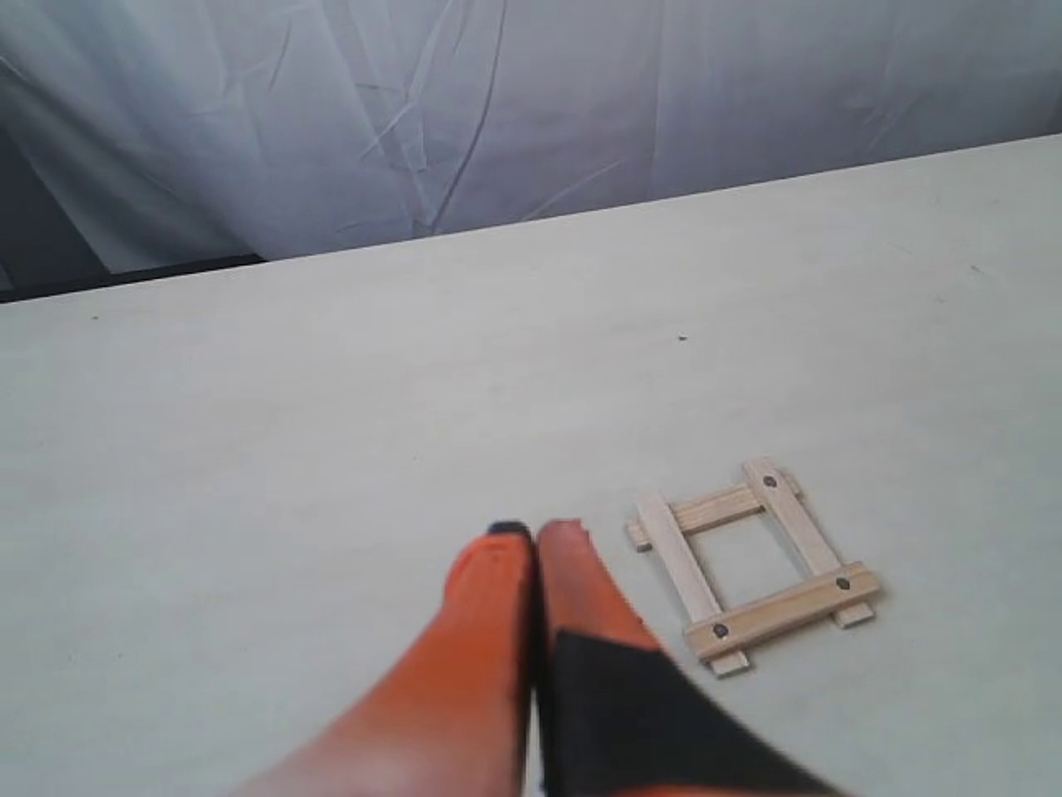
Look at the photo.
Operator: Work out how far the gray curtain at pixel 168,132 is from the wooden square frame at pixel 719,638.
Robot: 68.4cm
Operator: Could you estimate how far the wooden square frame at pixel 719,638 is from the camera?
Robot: 41.7cm
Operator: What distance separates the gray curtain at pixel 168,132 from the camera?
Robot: 79.3cm
